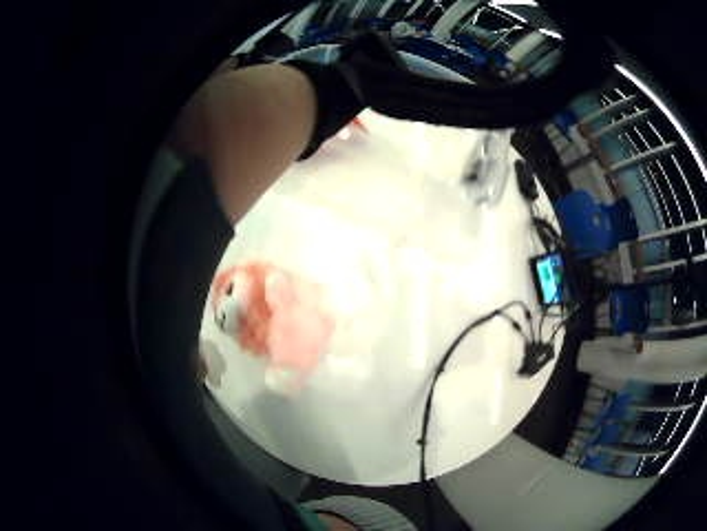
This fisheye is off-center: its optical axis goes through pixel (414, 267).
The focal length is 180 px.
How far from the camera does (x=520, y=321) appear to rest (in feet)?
1.013

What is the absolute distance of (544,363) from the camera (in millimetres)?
287

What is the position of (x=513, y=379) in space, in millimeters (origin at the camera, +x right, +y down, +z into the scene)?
(197, 222, 279)

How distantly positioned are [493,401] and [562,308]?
0.279 meters

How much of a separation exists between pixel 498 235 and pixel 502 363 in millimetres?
245

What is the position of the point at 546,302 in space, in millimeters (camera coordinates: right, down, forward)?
(297, 77, 331)

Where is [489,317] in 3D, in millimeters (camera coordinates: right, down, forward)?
(126, 84, 282)

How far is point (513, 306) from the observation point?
0.306 meters

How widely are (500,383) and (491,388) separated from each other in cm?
2.2

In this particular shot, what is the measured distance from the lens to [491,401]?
10.01 inches

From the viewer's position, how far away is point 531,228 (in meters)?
0.377

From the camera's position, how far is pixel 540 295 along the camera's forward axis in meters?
0.339

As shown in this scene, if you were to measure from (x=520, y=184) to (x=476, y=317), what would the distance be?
370 mm

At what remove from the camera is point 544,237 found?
386 millimetres

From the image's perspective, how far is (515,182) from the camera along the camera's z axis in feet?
1.324

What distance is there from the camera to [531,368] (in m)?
0.285
